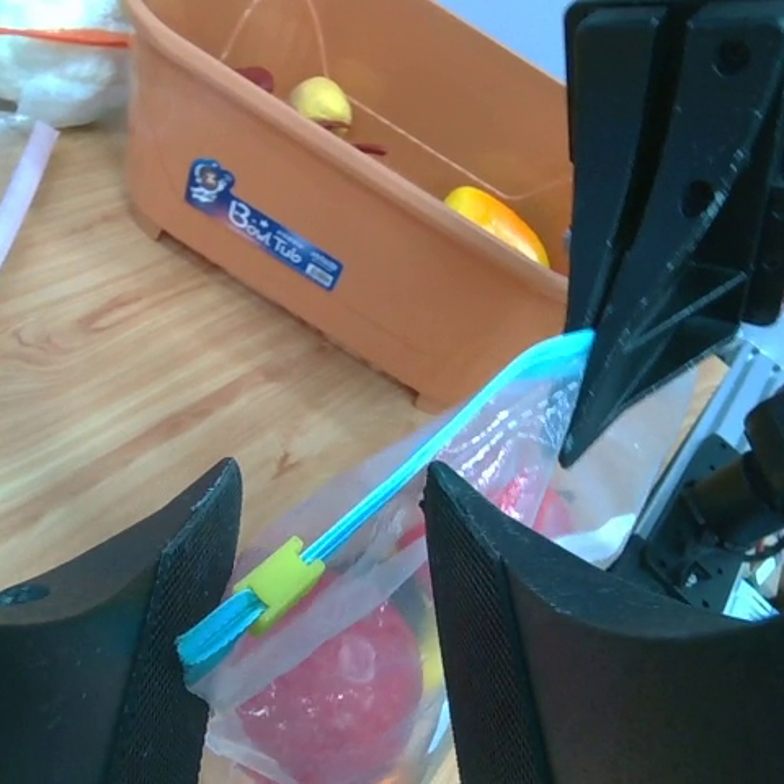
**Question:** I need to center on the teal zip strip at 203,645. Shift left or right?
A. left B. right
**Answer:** A

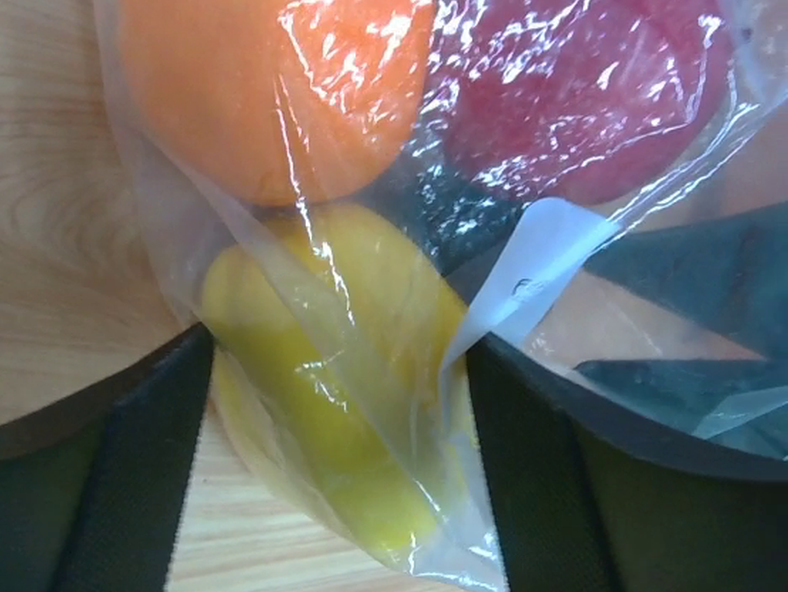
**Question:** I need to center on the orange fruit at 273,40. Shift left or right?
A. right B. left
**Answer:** B

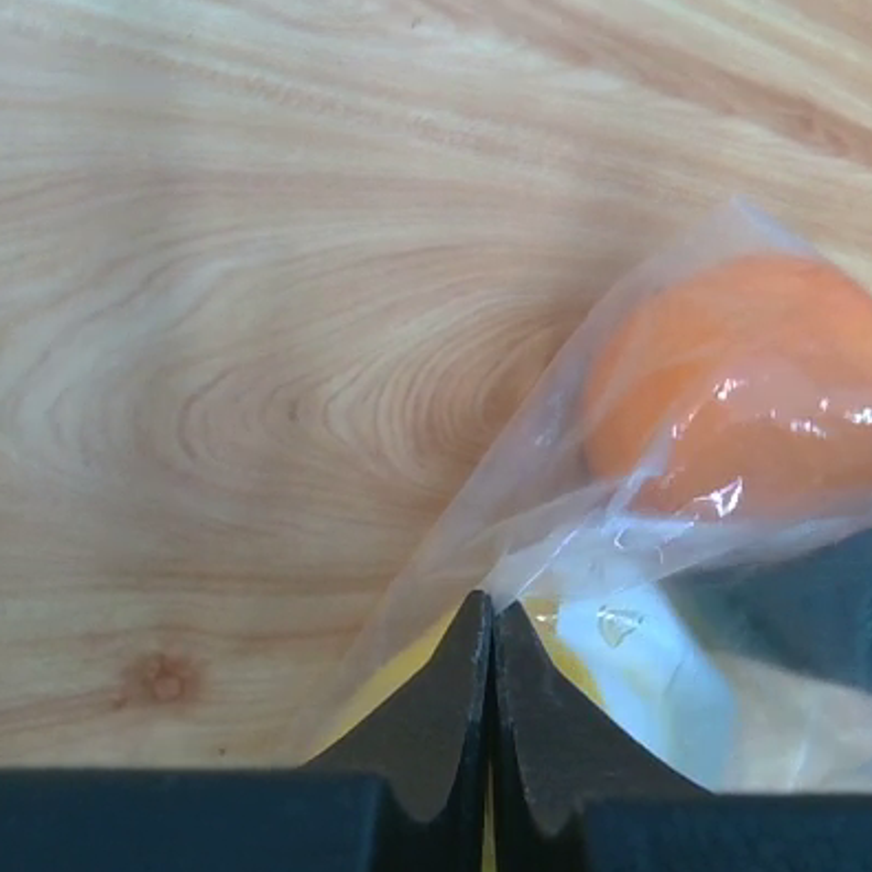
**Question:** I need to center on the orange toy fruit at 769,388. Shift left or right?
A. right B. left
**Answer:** A

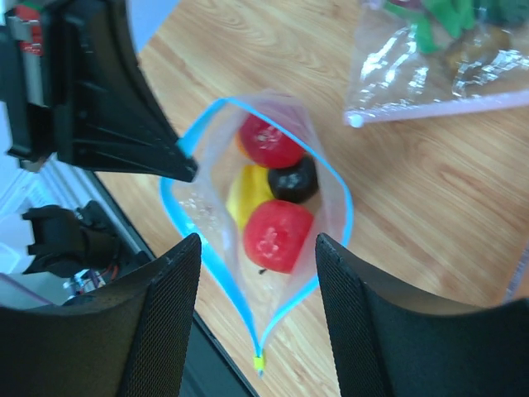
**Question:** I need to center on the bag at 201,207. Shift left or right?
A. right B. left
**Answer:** B

